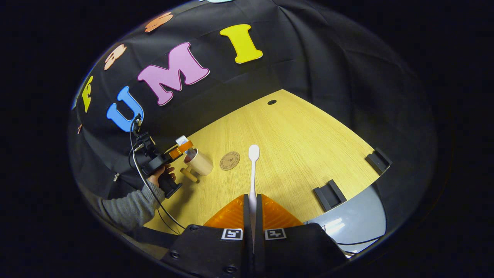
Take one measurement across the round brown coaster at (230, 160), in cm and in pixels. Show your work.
True size ≈ 9.1 cm
Edge pixels: (221, 169), (238, 152)
Apparent size = √((238 − 221)² + (169 − 152)²) = 24 px
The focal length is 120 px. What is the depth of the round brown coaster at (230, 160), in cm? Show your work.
Distance from the camera = focal length × true size ÷ apparent size = 120 × 9.1 ÷ 24 = 45.5 cm
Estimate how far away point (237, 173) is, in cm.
38.8
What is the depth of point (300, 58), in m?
0.550
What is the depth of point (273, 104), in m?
0.623
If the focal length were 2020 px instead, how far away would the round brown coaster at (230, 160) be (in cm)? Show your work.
Distance from the camera = focal length × true size ÷ apparent size = 2020 × 9.1 ÷ 24 = 765.9 cm
